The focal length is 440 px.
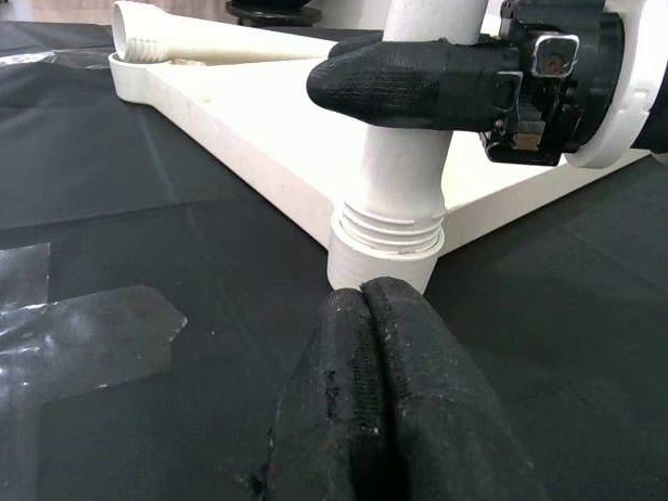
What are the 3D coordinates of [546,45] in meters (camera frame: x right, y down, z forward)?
(0.065, -0.063, 0.133)

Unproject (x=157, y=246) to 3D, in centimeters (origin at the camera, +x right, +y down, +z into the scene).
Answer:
(-9.4, -0.2, 23.8)

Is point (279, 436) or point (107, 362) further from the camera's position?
point (107, 362)

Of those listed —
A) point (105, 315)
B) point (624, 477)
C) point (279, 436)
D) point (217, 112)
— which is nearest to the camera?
point (279, 436)

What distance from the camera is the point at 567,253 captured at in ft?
0.933

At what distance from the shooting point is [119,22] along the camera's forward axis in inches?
14.87

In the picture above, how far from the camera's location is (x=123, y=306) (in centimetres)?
20.0

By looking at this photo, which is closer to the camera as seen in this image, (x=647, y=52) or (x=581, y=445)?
(x=647, y=52)

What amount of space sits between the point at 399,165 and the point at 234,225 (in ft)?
0.415

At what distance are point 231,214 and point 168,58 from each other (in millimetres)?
212

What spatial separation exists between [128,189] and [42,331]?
12.2cm

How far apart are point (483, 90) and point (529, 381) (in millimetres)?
128

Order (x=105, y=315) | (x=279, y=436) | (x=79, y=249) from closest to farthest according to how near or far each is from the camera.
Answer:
(x=279, y=436), (x=105, y=315), (x=79, y=249)

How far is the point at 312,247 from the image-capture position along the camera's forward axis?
0.255 meters

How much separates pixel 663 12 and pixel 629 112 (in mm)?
29

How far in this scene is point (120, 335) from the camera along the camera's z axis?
0.186 m

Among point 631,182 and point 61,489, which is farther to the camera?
point 631,182

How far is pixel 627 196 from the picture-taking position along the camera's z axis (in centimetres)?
37.3

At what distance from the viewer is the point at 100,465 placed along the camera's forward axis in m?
0.142

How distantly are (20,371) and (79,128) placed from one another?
0.242m

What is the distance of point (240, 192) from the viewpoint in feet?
0.970

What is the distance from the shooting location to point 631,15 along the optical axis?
0.135 m

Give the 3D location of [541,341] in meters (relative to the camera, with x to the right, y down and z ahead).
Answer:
(0.103, 0.045, 0.216)
